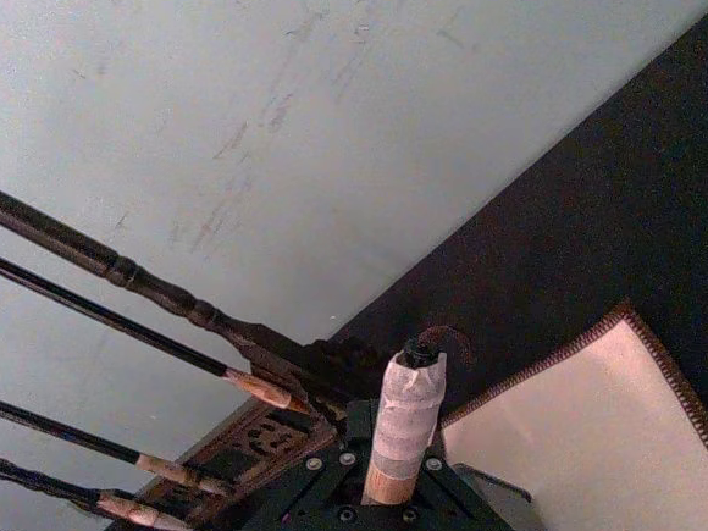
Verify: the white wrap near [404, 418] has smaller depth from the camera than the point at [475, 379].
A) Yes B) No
A)

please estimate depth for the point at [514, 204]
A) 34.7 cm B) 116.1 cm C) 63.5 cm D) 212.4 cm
A)

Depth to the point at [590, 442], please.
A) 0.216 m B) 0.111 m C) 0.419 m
A)

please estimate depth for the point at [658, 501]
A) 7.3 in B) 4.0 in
A)

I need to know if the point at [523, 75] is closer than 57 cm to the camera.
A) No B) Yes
B)

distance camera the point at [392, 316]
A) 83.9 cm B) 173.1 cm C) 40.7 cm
C)

